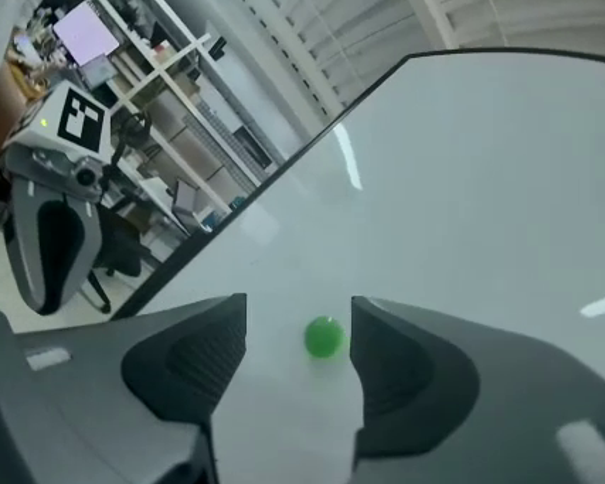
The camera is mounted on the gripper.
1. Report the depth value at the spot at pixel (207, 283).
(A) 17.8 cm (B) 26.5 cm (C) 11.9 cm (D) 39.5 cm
(B)
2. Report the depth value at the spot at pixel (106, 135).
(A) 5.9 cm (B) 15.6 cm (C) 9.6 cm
(B)
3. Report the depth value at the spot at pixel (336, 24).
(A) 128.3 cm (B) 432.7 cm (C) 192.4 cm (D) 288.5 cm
(A)
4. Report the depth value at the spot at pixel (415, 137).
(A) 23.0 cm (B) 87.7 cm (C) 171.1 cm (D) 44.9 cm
(A)
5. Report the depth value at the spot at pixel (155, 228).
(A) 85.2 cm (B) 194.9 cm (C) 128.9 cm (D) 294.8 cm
(B)
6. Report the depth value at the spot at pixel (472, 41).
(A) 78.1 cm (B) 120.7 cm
(A)
